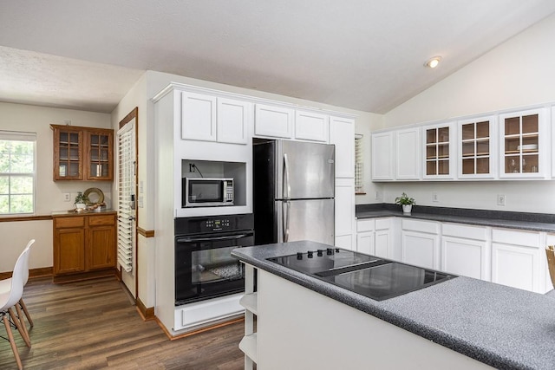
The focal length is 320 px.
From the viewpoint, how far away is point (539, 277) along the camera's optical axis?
309 centimetres

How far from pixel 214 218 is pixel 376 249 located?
8.17 ft

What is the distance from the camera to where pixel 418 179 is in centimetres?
453

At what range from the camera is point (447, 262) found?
154 inches

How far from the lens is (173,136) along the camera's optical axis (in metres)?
2.76

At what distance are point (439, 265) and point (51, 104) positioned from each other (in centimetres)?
573

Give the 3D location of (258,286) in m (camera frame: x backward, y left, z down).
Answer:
(-1.77, 0.10, 0.56)

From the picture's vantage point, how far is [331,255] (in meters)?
1.84

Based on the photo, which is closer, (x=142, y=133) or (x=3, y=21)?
(x=3, y=21)

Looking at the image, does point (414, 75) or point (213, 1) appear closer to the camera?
point (213, 1)

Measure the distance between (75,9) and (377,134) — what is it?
4.13 meters

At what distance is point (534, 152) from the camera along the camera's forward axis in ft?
11.4

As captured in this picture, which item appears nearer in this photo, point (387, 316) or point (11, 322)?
point (387, 316)

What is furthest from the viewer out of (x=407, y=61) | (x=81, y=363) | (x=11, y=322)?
(x=407, y=61)

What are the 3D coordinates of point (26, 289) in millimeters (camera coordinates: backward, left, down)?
(-4090, 3234, 1352)

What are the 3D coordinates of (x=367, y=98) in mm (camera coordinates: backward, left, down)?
(-4707, -1331, -1286)

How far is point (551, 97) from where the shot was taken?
11.8 feet

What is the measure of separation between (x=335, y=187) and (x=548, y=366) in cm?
307

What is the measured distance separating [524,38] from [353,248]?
3.22m

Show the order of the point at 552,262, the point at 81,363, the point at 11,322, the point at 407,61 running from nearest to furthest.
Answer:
the point at 552,262
the point at 81,363
the point at 11,322
the point at 407,61

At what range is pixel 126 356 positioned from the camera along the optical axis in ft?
8.27

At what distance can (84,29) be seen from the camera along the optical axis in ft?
8.60

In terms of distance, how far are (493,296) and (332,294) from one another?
22.0 inches
